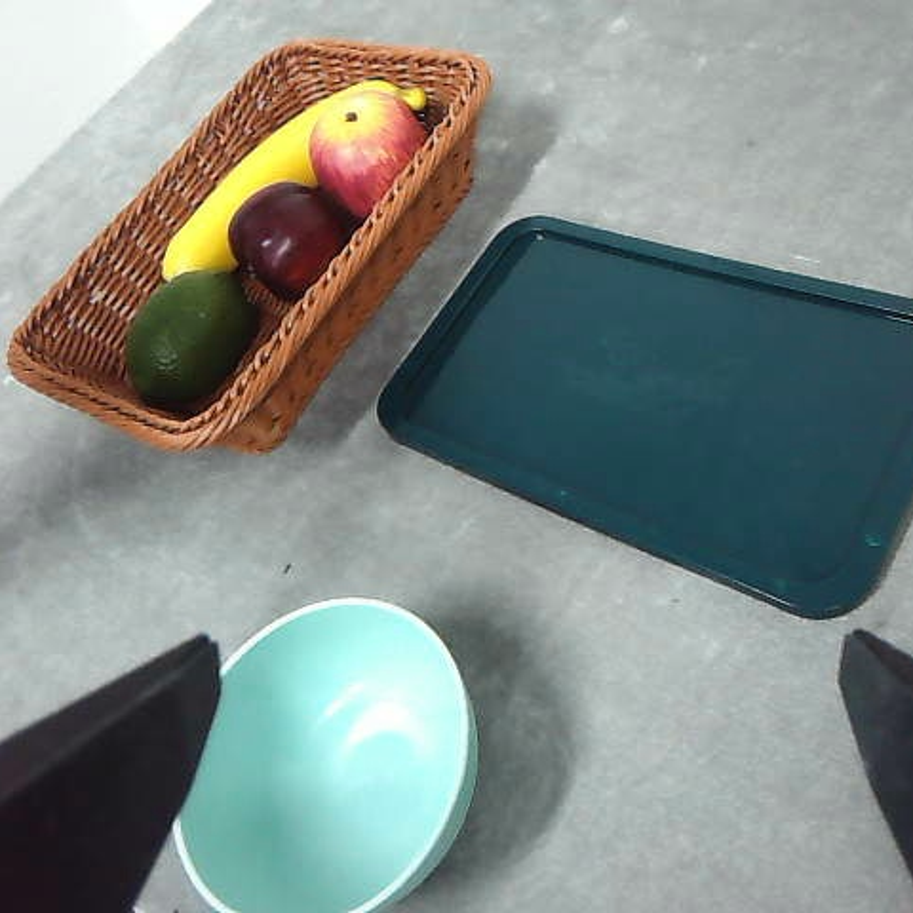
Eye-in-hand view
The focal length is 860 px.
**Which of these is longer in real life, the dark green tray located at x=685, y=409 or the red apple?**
dark green tray

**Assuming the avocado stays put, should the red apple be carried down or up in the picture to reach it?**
down

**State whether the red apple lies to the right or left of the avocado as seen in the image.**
right

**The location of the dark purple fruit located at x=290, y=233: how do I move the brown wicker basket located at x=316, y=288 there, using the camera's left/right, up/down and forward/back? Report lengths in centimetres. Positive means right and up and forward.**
[-2.5, 3.8, 3.9]

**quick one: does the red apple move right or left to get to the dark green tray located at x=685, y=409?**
right

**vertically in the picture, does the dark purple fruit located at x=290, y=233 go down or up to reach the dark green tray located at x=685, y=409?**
down

